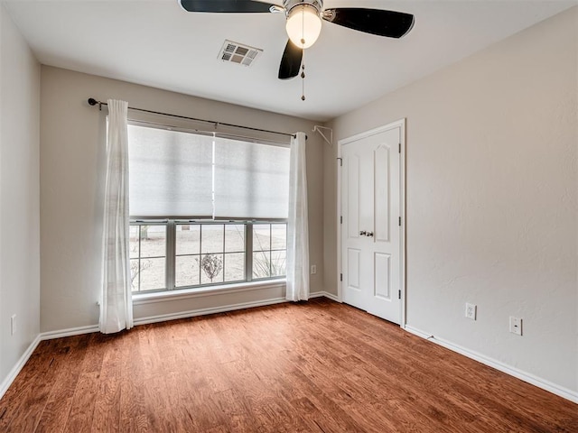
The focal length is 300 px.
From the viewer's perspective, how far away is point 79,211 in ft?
9.15

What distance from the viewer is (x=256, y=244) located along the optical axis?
3814mm

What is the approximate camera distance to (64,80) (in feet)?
8.99

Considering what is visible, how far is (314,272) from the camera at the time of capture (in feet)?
13.7

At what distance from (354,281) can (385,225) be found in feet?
2.85

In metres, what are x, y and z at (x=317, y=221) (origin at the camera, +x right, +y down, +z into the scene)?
(0.40, 0.07, 4.18)

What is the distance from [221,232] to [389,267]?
6.41ft

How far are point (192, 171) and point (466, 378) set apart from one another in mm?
3073

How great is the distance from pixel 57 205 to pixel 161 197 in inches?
34.4

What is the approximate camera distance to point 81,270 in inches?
110

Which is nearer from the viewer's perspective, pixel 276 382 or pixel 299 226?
pixel 276 382

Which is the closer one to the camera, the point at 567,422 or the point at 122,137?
the point at 567,422

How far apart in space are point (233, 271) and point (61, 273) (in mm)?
1684

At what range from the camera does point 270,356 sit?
245 centimetres

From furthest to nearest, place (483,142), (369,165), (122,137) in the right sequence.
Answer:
(369,165) → (122,137) → (483,142)

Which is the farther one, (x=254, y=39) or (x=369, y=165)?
(x=369, y=165)

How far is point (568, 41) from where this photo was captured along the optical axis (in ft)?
6.35

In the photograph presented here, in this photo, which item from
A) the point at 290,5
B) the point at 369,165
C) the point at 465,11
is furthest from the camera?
the point at 369,165

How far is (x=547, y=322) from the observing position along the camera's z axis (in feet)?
6.59

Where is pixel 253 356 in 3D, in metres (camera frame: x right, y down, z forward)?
(-0.29, 1.14, 2.44)

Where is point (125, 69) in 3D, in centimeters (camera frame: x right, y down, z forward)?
(-151, -135, 275)

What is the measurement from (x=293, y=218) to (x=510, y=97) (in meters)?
2.44

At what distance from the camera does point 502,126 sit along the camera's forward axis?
7.46 feet
